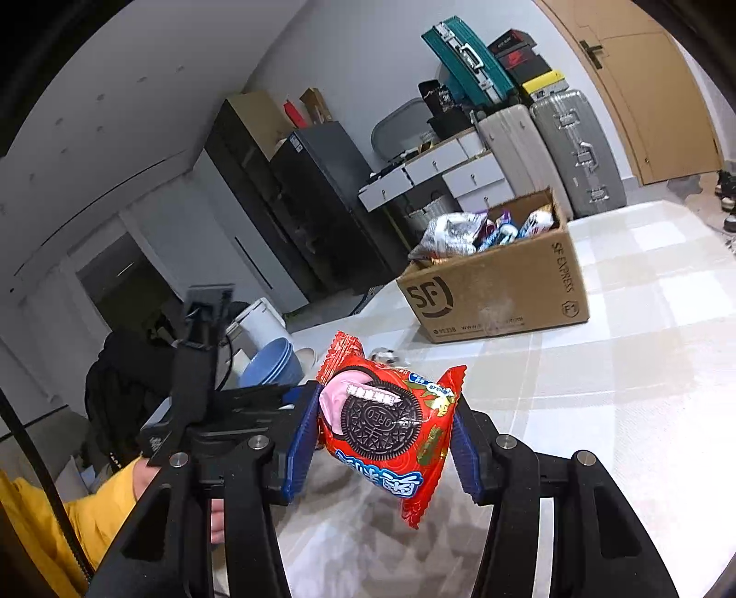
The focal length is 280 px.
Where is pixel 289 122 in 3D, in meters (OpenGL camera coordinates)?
(-0.938, 2.009, -2.254)

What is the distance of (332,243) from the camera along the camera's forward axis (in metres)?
2.482

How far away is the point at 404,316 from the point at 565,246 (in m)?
0.341

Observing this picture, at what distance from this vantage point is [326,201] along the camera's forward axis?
2.162 m

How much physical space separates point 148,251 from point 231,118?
1902 millimetres

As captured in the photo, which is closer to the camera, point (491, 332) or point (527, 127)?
point (491, 332)

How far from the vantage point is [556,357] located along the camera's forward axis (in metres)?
0.239

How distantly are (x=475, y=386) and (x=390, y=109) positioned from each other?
2.378 meters

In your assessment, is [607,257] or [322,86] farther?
[322,86]

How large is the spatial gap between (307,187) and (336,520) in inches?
94.83

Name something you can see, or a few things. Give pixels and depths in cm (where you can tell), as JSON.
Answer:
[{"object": "blue bowls", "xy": [272, 363]}, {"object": "yellow sleeve", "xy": [104, 519]}, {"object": "red Oreo packet", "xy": [386, 422], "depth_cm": 9.8}, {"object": "SF cardboard box", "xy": [497, 285], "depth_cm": 27.1}]

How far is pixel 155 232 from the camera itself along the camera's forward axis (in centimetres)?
261.3

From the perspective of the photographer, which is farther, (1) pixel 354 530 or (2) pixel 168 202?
(2) pixel 168 202

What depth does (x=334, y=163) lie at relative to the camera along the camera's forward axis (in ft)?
6.698

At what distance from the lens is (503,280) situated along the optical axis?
0.866 feet

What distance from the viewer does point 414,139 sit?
1866 millimetres

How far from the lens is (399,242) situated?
2.318 m

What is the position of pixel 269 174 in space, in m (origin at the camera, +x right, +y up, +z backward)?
(-1.087, 1.417, -2.344)
